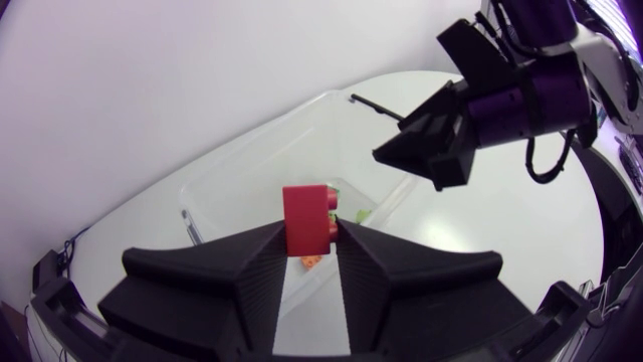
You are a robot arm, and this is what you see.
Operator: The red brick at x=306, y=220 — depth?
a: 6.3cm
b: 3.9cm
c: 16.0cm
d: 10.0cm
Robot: d
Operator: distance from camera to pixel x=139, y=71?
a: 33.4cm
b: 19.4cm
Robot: a
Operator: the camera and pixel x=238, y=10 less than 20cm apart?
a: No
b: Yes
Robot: a
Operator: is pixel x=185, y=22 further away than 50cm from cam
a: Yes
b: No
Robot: b
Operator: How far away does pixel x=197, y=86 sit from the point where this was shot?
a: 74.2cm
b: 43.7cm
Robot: b
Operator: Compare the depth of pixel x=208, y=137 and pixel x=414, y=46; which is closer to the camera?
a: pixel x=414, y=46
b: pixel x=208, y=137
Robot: b
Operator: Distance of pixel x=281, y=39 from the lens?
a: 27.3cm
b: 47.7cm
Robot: b
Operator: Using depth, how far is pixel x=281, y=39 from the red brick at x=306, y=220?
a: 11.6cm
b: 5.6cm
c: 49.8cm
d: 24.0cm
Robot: c
